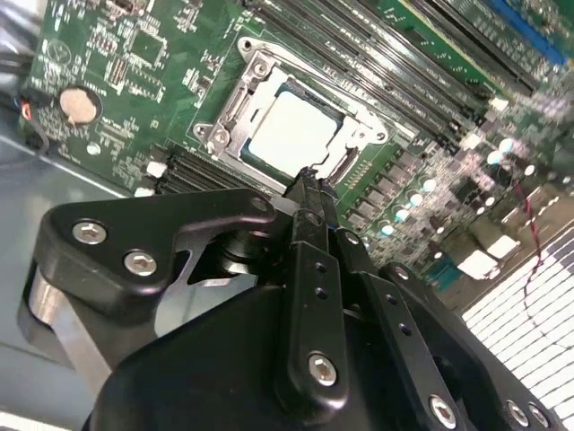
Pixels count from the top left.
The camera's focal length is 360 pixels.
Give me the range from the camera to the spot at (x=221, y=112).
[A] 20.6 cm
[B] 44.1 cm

A

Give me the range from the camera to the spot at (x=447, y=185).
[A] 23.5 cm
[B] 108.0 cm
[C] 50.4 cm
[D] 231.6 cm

A

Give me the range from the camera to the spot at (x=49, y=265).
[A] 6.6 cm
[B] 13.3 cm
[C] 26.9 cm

A

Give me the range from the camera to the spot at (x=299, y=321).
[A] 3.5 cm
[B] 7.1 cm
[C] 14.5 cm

B

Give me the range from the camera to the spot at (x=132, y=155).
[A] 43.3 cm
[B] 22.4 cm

B

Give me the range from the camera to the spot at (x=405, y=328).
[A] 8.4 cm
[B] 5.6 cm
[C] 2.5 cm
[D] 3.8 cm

A

